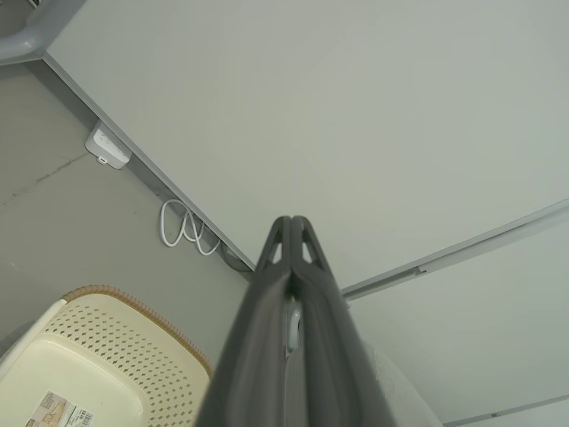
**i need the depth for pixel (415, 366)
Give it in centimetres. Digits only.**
115.6

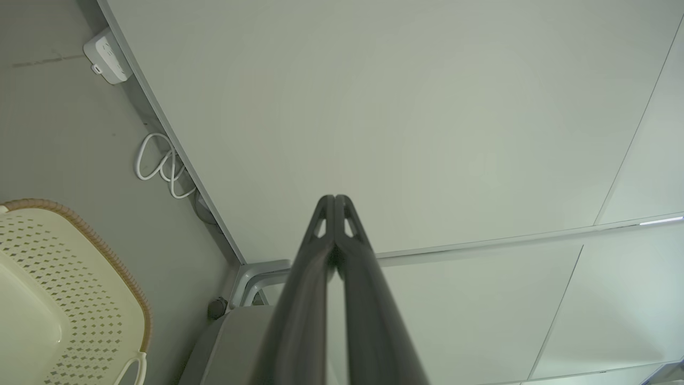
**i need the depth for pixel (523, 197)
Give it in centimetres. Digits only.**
74.6

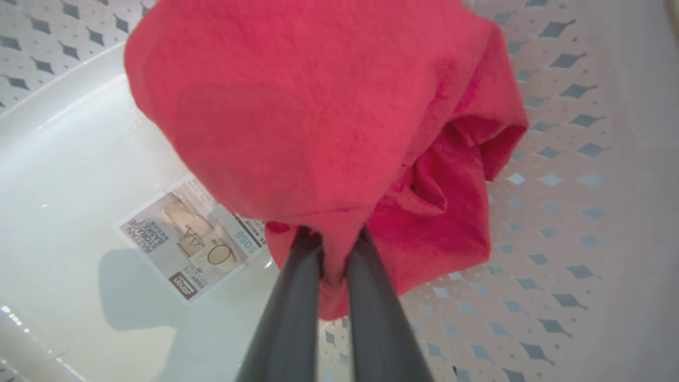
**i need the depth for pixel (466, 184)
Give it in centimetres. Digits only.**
12.9

